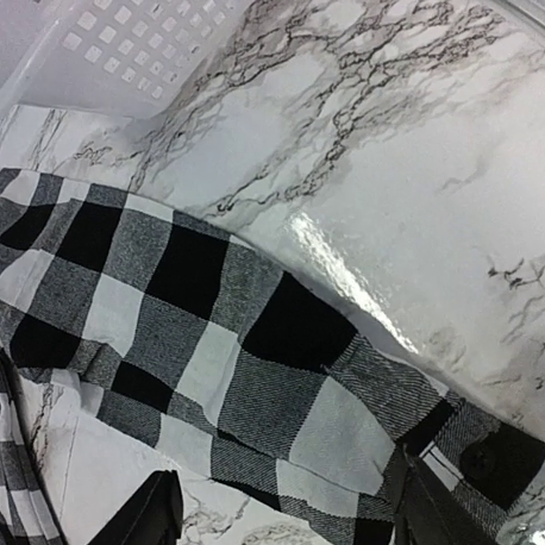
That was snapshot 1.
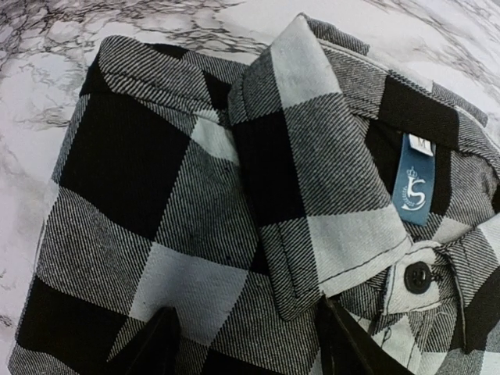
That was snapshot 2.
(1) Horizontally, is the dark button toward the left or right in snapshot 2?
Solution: right
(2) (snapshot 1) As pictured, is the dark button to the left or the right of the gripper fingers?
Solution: right
